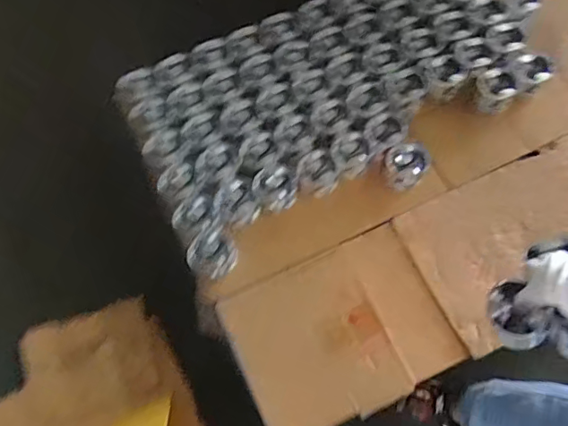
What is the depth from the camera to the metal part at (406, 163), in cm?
107.2
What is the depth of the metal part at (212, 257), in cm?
102.3
